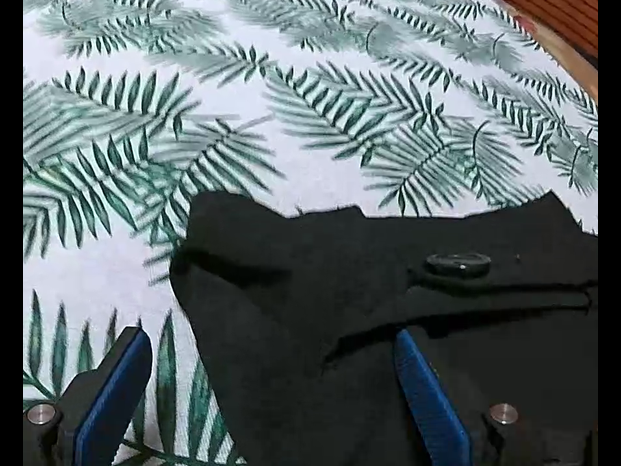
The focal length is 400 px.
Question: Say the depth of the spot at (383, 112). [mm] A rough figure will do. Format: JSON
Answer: {"result_mm": 286}

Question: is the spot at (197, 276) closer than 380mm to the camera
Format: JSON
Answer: {"result": true}

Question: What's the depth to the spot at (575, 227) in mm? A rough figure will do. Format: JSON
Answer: {"result_mm": 224}

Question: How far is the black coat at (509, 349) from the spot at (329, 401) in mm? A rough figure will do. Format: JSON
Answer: {"result_mm": 89}

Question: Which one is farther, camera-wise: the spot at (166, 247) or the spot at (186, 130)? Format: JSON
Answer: {"result": "spot at (186, 130)"}

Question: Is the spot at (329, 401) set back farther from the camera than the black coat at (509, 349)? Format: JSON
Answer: {"result": false}

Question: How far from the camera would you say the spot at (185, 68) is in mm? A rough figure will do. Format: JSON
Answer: {"result_mm": 269}

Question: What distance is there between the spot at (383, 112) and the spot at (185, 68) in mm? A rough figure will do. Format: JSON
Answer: {"result_mm": 151}

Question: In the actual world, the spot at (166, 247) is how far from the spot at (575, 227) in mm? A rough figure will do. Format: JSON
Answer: {"result_mm": 247}

